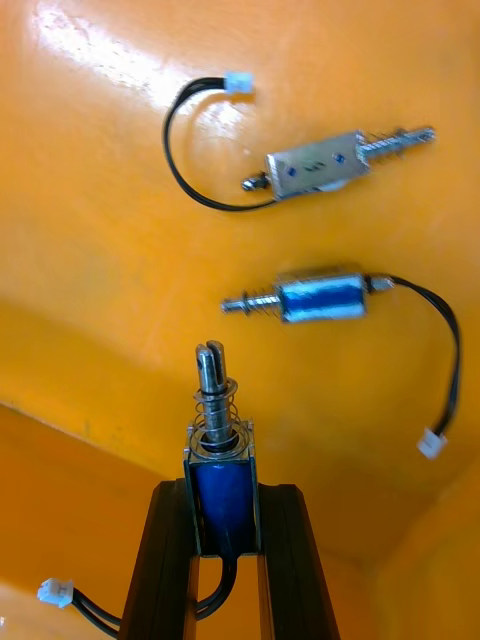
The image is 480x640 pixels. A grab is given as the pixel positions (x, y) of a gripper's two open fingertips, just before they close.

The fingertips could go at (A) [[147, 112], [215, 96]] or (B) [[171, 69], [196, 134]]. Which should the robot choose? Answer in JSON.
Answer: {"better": "B", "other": "finger_hits_object"}

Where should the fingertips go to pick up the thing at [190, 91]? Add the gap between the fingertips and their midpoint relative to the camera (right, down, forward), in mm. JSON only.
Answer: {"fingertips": [[177, 53], [218, 139]], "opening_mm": 29, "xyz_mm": [-10, -70, 128]}

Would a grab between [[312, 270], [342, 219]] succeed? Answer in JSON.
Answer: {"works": false, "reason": "misses"}

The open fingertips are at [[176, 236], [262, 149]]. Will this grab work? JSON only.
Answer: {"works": false, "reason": "blocked"}

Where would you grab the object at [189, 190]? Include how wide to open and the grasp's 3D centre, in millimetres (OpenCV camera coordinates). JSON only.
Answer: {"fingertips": [[196, 222], [216, 165]], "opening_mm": 20, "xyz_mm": [-9, -41, 138]}

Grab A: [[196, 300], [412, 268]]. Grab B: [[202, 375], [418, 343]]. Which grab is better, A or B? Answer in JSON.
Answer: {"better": "A", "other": "misses"}

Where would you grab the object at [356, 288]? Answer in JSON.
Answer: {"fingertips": [[294, 241], [307, 336]]}

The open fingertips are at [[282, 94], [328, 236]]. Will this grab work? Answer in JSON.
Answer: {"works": true}

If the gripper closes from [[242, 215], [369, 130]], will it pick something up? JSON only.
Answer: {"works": false, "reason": "blocked"}

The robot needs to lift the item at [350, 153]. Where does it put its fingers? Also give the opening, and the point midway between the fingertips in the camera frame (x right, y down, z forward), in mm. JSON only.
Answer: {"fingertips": [[289, 111], [312, 225]], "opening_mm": 38, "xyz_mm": [24, -47, 133]}

